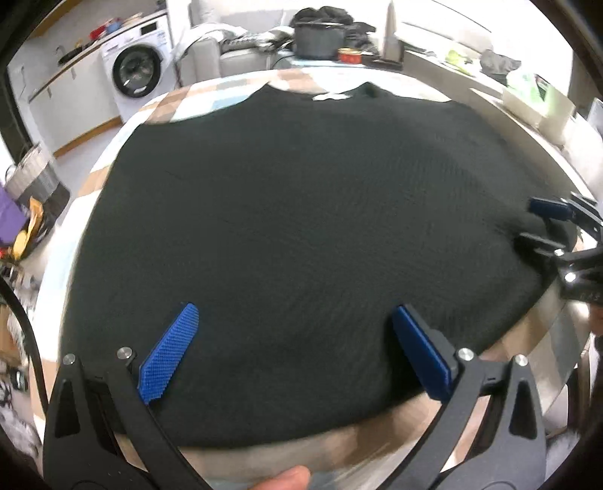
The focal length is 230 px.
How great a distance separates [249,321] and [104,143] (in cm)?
262.1

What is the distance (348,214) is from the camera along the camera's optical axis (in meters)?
0.154

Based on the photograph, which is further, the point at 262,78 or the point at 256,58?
the point at 256,58

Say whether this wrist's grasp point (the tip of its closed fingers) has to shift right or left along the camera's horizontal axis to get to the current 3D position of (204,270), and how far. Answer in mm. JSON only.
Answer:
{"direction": "left", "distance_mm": 53}

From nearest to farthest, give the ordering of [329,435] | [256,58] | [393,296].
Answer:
1. [329,435]
2. [393,296]
3. [256,58]

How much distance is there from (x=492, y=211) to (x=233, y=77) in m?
0.613

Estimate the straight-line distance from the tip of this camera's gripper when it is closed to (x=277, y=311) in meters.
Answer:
0.018

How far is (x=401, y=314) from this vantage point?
10.0 cm

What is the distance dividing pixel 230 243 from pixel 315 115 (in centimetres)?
19.5

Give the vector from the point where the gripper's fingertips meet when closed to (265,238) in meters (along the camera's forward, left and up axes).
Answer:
(0.014, 0.017, 0.034)

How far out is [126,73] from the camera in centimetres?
145.9

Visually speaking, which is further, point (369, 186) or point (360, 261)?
point (369, 186)

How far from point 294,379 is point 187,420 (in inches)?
2.28

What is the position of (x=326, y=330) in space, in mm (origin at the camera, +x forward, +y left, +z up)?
(107, -16, -46)

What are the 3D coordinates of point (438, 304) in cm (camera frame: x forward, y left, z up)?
(11.0, -8.3, -3.8)

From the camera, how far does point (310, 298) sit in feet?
0.391

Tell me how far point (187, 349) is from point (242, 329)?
3.2cm

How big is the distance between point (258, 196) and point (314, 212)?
4.3 centimetres

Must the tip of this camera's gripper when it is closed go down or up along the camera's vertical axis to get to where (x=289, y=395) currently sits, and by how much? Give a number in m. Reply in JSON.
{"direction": "down", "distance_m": 0.036}

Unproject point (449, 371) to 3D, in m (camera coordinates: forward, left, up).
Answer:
(0.056, -0.053, -0.046)

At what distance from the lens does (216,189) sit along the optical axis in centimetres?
17.5

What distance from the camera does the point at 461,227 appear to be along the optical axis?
142 millimetres

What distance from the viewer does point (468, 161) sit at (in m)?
0.194

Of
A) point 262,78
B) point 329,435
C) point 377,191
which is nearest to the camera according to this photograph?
point 329,435

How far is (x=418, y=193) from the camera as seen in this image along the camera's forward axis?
165 mm

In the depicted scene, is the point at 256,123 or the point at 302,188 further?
the point at 256,123

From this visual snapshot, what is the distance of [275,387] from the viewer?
0.296ft
